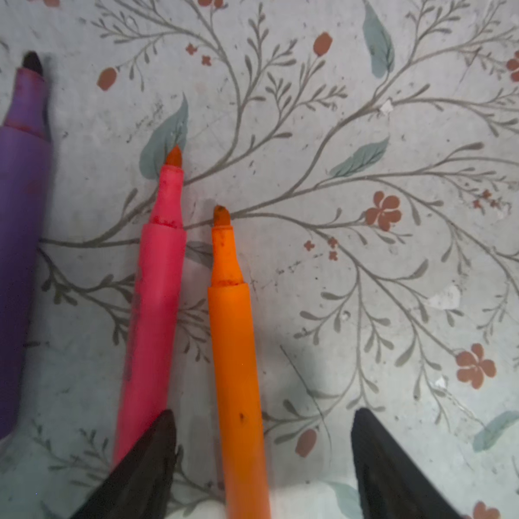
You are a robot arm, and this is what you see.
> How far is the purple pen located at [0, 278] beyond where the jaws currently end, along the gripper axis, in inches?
0.7 inches
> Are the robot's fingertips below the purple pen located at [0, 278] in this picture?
yes
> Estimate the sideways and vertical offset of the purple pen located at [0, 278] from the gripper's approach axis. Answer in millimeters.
82 millimeters left, 42 millimeters up
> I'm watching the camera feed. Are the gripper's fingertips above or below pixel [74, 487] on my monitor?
above
